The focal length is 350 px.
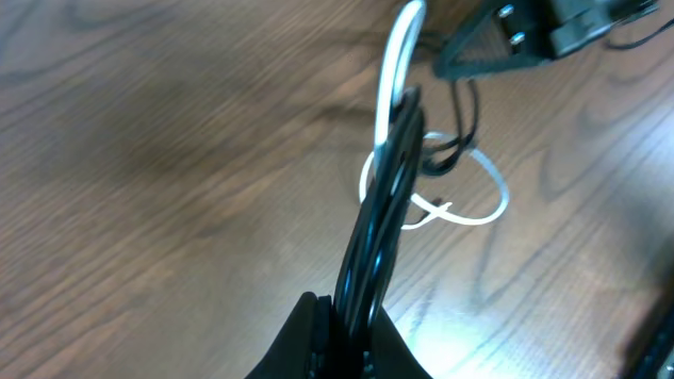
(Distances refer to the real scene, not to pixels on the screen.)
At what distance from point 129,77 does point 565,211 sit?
0.47m

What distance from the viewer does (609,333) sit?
0.35 m

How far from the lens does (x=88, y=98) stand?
32.4 cm

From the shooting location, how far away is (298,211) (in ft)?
1.09

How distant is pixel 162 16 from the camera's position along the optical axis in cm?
34.7

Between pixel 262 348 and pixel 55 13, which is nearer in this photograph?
pixel 262 348

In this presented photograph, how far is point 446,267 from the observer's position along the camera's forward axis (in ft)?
1.11

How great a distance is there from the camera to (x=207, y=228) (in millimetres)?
317

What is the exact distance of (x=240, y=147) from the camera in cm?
33.5

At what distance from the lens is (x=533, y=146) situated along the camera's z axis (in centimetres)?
37.7

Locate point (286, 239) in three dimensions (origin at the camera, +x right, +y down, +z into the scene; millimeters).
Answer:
(-47, 46, 325)

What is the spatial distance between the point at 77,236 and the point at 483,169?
15.47 inches

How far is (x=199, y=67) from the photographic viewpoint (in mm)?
343

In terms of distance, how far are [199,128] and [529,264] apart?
35.7cm

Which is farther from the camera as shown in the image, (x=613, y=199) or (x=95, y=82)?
(x=613, y=199)

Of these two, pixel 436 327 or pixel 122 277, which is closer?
pixel 122 277

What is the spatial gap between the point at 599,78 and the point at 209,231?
470 mm

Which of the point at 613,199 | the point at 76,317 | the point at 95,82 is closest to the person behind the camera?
the point at 76,317

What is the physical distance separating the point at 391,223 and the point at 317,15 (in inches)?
13.76

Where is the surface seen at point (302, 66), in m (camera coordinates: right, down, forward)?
(-0.035, -0.127, 0.358)

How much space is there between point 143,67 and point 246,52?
0.10m

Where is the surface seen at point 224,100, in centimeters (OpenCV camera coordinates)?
(-11.1, -8.7, 34.0)

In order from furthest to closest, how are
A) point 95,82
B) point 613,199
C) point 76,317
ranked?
1. point 613,199
2. point 95,82
3. point 76,317
